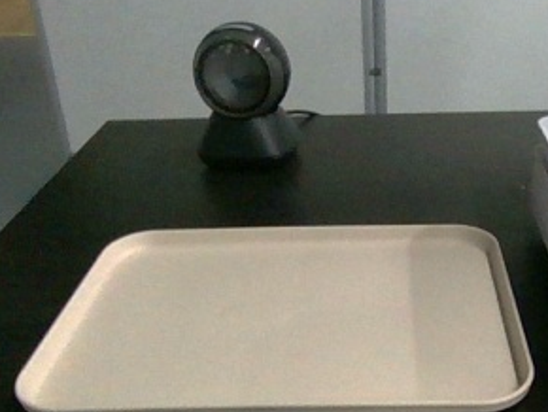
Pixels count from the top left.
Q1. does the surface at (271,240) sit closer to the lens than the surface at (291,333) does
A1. No.

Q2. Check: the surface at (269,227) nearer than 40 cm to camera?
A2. No.

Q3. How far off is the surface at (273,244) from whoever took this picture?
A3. 61.5 cm.

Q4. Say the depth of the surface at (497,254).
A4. 54.3 cm.

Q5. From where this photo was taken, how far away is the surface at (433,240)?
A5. 58.8 cm.

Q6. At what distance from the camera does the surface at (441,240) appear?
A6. 58.6 cm.

